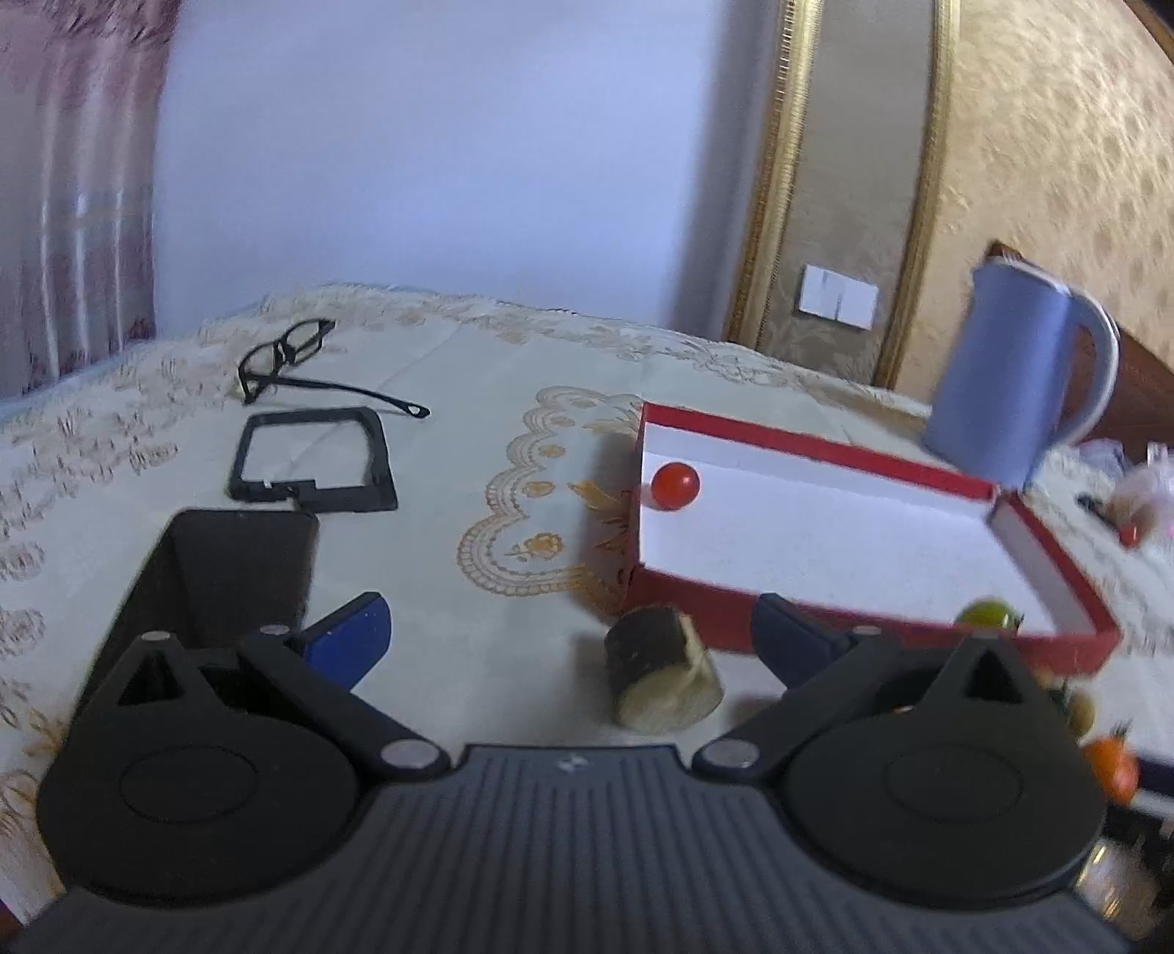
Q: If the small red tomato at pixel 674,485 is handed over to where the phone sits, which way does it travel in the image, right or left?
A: left
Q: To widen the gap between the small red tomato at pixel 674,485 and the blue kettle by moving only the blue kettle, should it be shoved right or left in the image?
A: right
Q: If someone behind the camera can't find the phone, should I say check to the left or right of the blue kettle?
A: left
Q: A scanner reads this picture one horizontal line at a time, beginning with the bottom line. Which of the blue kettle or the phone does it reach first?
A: the phone
